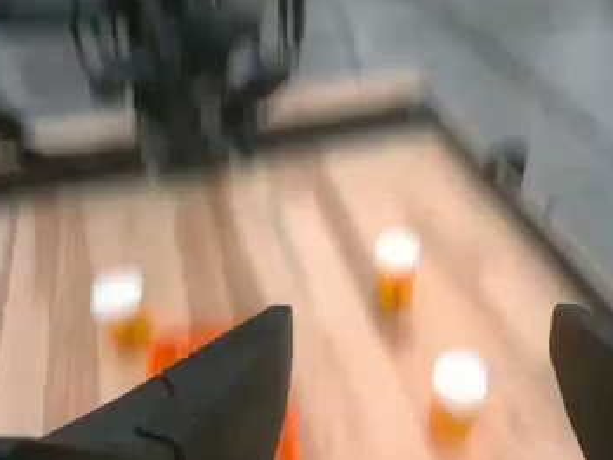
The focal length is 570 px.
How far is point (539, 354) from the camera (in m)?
0.55
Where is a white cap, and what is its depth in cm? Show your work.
Pixel: (459, 365)
Opposite edges: (460, 351), (460, 414)
Size in the image = 414 - 351 = 63 px
Actual size ≈ 5.0 cm
Depth = focal length × actual size / size in the image = 570 × 5.0 / 63 = 45.2 cm
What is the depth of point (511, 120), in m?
2.63
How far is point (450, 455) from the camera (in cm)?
47.2
